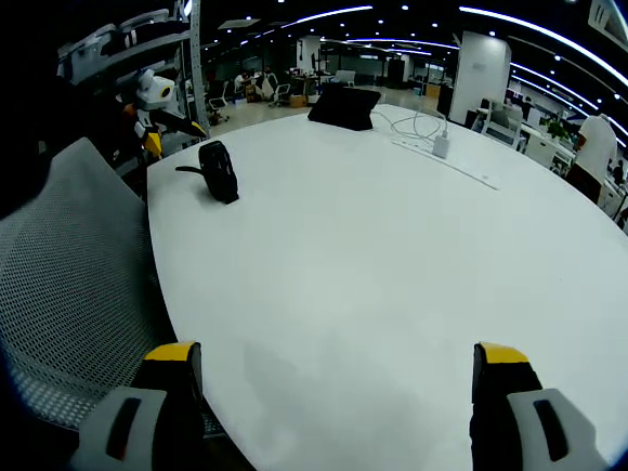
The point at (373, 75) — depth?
486.3 centimeters.
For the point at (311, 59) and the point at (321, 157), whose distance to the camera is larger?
The point at (311, 59).
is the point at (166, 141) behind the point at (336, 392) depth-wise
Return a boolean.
True
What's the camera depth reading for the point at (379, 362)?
16.8 centimeters.
